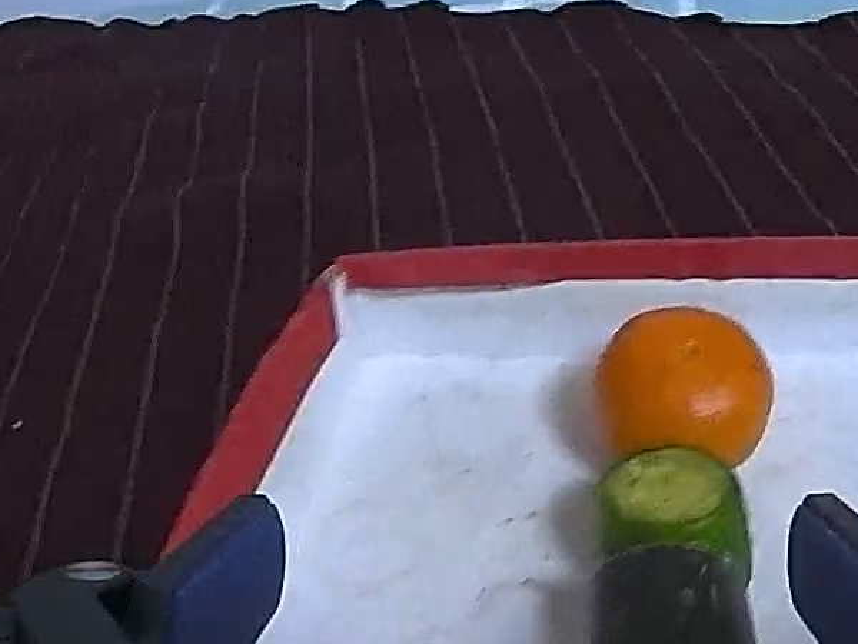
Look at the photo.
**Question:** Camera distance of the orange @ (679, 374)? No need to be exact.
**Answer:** ~24 centimetres

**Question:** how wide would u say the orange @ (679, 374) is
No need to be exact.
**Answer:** ~4 centimetres

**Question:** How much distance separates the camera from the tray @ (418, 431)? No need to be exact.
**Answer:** ~28 centimetres

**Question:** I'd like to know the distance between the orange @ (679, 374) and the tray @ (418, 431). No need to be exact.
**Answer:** ~8 centimetres

